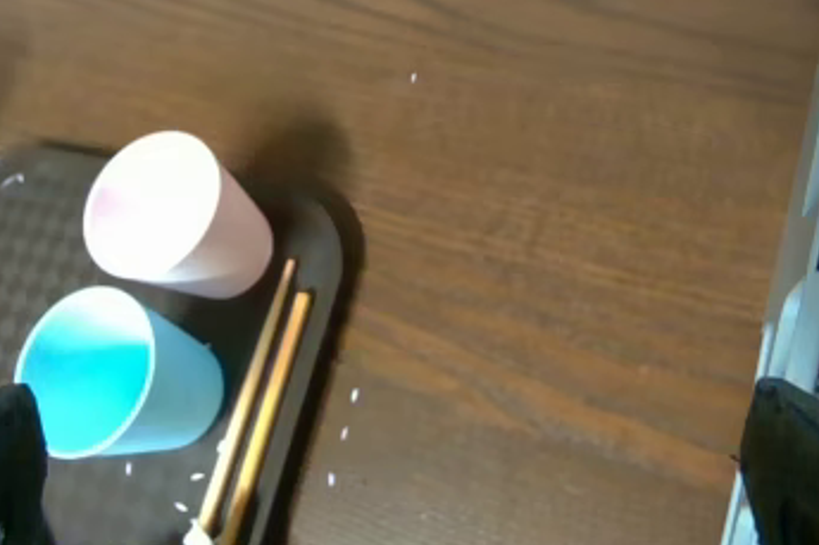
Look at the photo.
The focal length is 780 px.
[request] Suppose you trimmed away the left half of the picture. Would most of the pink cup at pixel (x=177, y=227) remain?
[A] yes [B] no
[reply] B
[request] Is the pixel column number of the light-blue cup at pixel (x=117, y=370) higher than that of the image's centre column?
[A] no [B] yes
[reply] A
